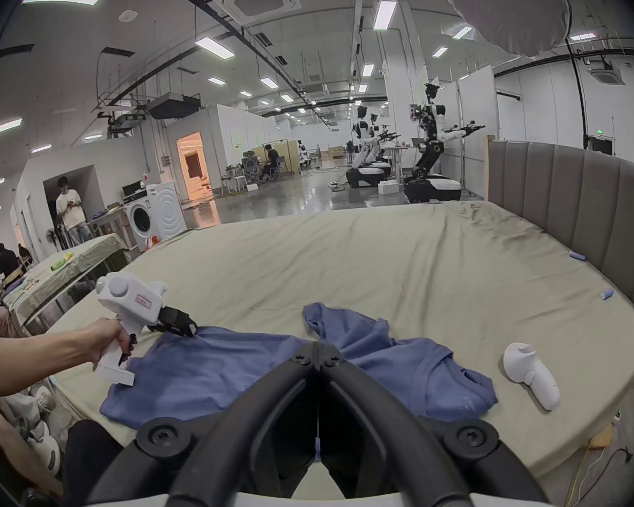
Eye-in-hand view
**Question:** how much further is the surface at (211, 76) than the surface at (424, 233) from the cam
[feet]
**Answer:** I'd say 16.9 feet.

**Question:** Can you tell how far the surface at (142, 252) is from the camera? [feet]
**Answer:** 8.3 feet from the camera.

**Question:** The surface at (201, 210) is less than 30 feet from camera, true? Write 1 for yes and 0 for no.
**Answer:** 1

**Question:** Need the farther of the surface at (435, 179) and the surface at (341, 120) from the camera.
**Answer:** The surface at (341, 120) lies farther out.

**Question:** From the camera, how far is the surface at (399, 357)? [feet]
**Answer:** 0.9 feet or so.

